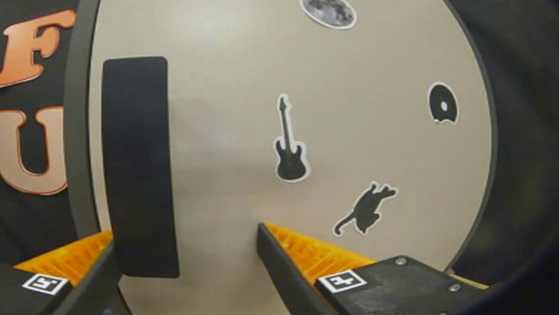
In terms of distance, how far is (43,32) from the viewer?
0.486 m

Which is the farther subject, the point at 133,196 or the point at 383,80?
the point at 383,80

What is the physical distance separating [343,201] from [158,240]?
0.433ft

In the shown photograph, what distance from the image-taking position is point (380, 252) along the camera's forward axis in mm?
209

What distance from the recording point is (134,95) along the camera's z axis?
0.108 m

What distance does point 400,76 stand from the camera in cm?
21.7

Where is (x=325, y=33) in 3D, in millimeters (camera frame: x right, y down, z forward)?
(44, -109, 192)

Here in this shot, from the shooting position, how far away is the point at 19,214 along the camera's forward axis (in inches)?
19.08

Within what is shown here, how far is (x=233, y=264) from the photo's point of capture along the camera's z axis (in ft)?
0.553

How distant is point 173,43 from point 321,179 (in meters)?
0.148

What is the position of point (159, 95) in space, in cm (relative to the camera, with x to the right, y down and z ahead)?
(-5.6, -3.4, 11.2)

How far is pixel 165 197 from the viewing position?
117 millimetres

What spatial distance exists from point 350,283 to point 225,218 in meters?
0.101

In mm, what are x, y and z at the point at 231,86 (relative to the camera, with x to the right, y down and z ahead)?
(-30, -53, 165)

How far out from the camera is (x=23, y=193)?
490 mm

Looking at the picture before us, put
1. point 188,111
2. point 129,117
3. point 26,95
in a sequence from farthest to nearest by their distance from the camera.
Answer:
1. point 26,95
2. point 188,111
3. point 129,117

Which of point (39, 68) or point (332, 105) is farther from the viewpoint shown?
point (39, 68)

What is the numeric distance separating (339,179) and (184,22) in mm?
171

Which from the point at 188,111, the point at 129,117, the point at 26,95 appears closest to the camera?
the point at 129,117

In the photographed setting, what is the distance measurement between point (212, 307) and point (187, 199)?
0.099 m

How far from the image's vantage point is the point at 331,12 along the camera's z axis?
19.7cm

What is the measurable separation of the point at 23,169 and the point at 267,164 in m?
0.782

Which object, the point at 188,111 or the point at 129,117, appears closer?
the point at 129,117
